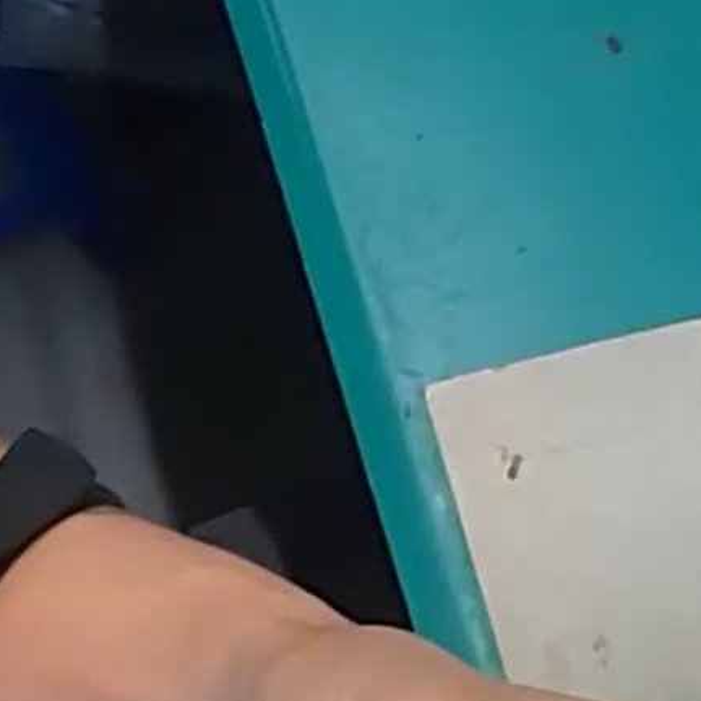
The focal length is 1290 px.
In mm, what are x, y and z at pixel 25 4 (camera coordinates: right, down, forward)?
(-156, -167, 641)

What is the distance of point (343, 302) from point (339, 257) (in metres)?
0.011

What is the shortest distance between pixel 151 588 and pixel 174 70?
557 millimetres

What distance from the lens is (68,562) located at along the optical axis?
10.21 inches

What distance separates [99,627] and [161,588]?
0.013m

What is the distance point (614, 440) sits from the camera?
294 millimetres

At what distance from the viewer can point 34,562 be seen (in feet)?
0.855

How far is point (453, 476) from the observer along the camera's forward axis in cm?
29.0

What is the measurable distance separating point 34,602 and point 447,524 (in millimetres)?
90

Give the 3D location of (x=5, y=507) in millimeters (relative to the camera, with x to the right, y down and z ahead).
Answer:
(-69, 32, 266)

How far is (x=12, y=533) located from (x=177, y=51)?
52.6 centimetres

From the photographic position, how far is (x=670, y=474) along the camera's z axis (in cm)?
29.3

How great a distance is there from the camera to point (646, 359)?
0.987 ft

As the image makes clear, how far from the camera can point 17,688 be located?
248mm

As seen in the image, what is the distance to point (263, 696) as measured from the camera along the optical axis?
209 mm

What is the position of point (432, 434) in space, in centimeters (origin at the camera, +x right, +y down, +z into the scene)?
(1.9, 1.9, 29.7)

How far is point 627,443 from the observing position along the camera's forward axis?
294mm
